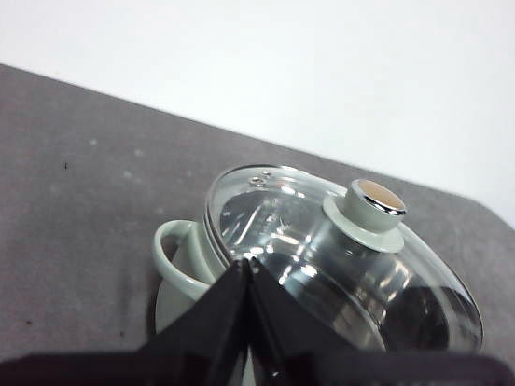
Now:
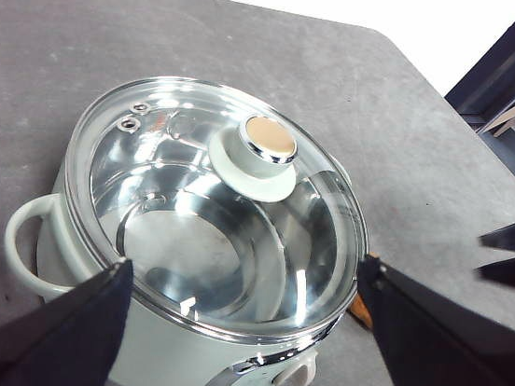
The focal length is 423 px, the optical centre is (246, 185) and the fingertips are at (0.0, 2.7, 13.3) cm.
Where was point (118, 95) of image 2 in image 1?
[241, 172]
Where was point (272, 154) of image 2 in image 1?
[384, 206]
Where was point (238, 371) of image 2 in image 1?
out of view
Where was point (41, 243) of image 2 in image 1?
[162, 289]
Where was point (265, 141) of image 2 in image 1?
[377, 196]
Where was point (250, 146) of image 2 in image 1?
[364, 198]
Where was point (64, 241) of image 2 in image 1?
[198, 257]
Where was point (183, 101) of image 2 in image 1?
[296, 190]
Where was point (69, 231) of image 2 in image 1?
[203, 249]
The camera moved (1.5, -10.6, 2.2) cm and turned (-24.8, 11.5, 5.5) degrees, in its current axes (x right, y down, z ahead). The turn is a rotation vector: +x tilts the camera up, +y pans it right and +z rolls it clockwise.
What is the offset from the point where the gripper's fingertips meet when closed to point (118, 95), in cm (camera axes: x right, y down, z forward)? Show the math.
In image 1: (241, 172)
Lens distortion: small
With the camera's turn undone = (241, 172) rotated by (24.8, -11.5, -5.5) degrees = (136, -25)
Parallax in y = -25 - 95 = -120 px
Pixels from centre = -25 - 185 = -210 px
Depth = (focal length * move down - pixels from centre * move ahead) / parallax = (423 * (-10.6) - (-210) * 2.2) / (-120) = (-4483.8 - (-462)) / (-120) = -4021.8 / (-120) = 33.5 cm
Right of the camera = (x - centre x) * depth / focal length = (118 - 246) * 33.5 / 423 = -10.1 cm
Down from the camera = (y - centre y) * depth / focal length = (95 - 185) * 33.5 / 423 = -7.1 cm
Offset = (right, down, depth) - fingertips = (-10.1, -7.1, 33.5) - (0.0, 2.7, 13.3) = (-10.1, -9.8, 20.2) cm
Between the fingers? no
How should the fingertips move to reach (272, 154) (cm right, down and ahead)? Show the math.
In image 1: (384, 206)
Lens distortion: small
With the camera's turn undone = (384, 206) rotated by (24.8, -11.5, -5.5) degrees = (293, 7)
Parallax in y = 7 - 154 = -147 px
Pixels from centre = 7 - 185 = -178 px
Depth = (focal length * move down - pixels from centre * move ahead) / parallax = (423 * (-10.6) - (-178) * 2.2) / (-147) = (-4483.8 - (-391.6)) / (-147) = -4092.2 / (-147) = 27.8 cm
Right of the camera = (x - centre x) * depth / focal length = (272 - 246) * 27.8 / 423 = 1.7 cm
Down from the camera = (y - centre y) * depth / focal length = (154 - 185) * 27.8 / 423 = -2.0 cm
Offset = (right, down, depth) - fingertips = (1.7, -2.0, 27.8) - (0.0, 2.7, 13.3) = (1.7, -4.7, 14.5) cm
Between the fingers? no
